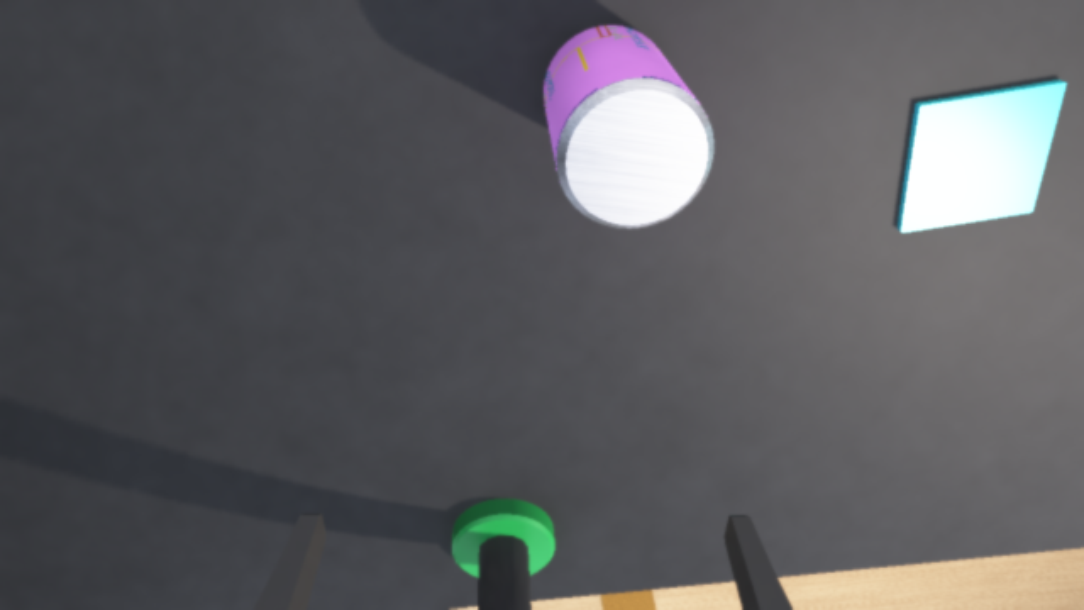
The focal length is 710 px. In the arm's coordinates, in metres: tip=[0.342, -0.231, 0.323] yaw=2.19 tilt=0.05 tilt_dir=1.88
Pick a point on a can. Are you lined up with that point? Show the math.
Can: at (624, 129)
Spot straight below the gripper: (502, 31)
Error right in the image ≈ 0.053 m
Error up in the image ≈ -0.018 m
Image right, in the arm's axes = (cos(yaw), sin(yaw)) = (cos(2.19), sin(2.19)) = (-0.580, 0.814)
Image up, in the arm's axes = (-sin(yaw), cos(yaw)) = (-0.814, -0.580)
Move = error right * image right + error up * image up = 0.053 * (-0.580, 0.814) + (-0.018) * (-0.814, -0.580) = (-0.016, 0.054) m
Target = tip + move = (0.342, -0.231) + (-0.016, 0.054) = (0.326, -0.177) m
Length of the move = sqrt((-0.016)^2 + 0.054^2) = 0.056 m
Lined up (within 0.02 m)? 0.056 >= 0.02, so no
